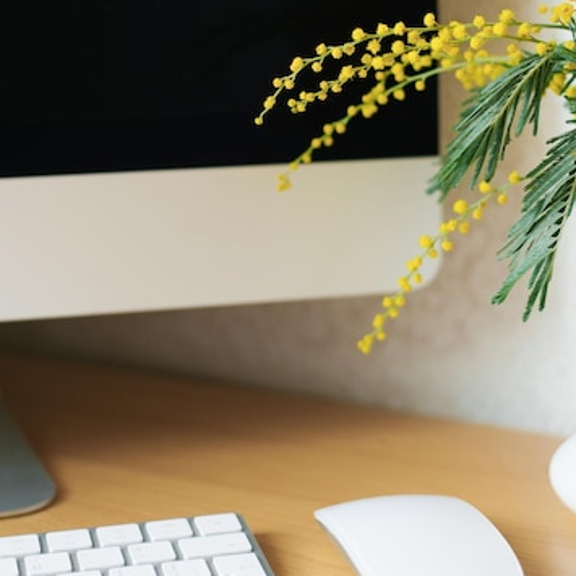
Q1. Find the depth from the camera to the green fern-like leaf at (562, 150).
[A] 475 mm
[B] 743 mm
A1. [B] 743 mm

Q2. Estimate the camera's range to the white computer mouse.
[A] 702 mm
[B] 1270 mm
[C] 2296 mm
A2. [A] 702 mm

